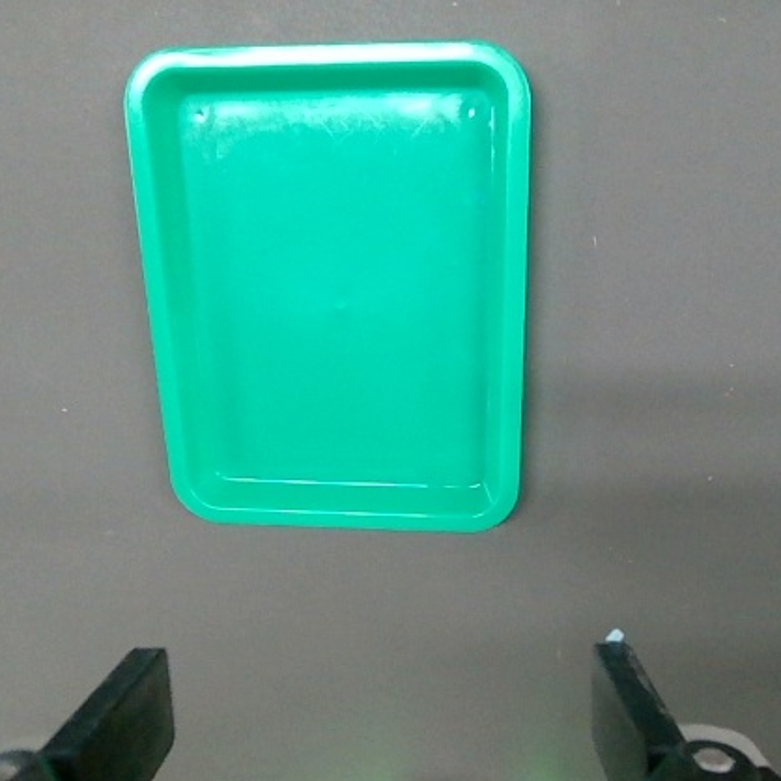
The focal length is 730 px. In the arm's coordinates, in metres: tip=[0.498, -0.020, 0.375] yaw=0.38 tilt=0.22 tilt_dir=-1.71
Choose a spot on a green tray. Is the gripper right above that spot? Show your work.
Green tray: at (331, 283)
Where the gripper would land: (472, 362)
Offset right in the image ~ -0.100 m
Offset up in the image ~ 0.059 m
Image right, in the arm's axes = (cos(yaw), sin(yaw)) = (cos(0.38), sin(0.38)) = (0.929, 0.371)
Image up, in the arm's axes = (-sin(yaw), cos(yaw)) = (-0.371, 0.929)
Move = offset right * image right + offset up * image up = -0.100 * (0.929, 0.371) + 0.059 * (-0.371, 0.929) = (-0.115, 0.018) m
New position = tip + move = (0.498, -0.020) + (-0.115, 0.018) = (0.383, -0.002) m
Distance to move = sqrt((-0.115)**2 + 0.018**2) = 0.116 m
Lined up (within 0.02 m)? 0.116 >= 0.02, so no
